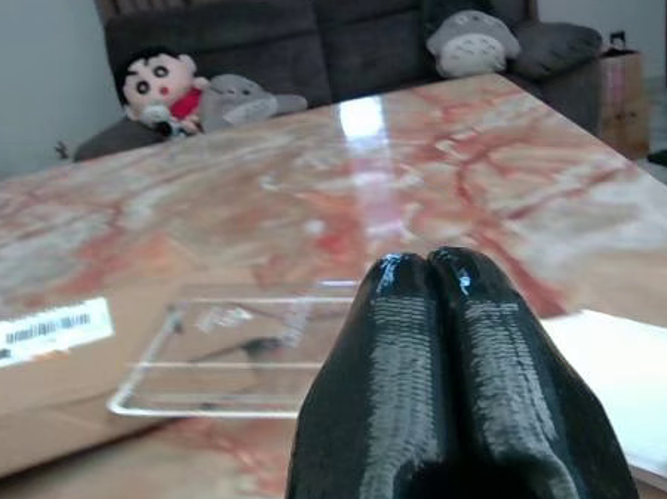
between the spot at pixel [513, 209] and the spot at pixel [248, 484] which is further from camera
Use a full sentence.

In terms of distance to the camera, between the spot at pixel [513, 209] and the spot at pixel [248, 484] the larger belongs to the spot at pixel [513, 209].

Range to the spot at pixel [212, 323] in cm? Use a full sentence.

The range from the camera to the spot at pixel [212, 323] is 41.1 cm.

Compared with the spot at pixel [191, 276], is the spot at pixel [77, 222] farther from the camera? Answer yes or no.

yes

